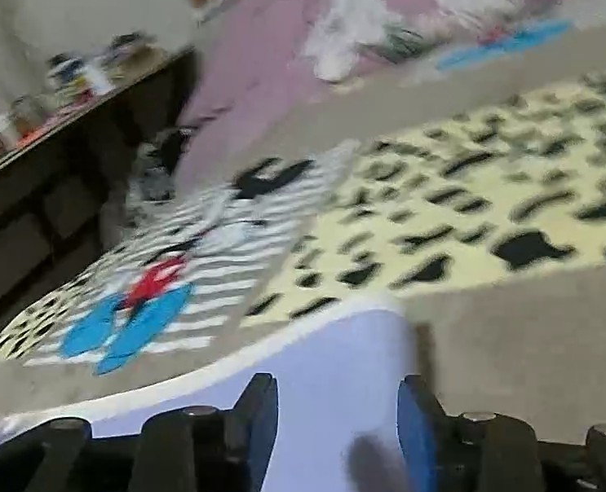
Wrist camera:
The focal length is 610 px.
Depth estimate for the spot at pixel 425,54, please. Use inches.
34.2
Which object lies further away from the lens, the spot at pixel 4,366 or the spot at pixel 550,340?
spot at pixel 4,366
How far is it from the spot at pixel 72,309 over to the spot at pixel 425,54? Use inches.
24.0
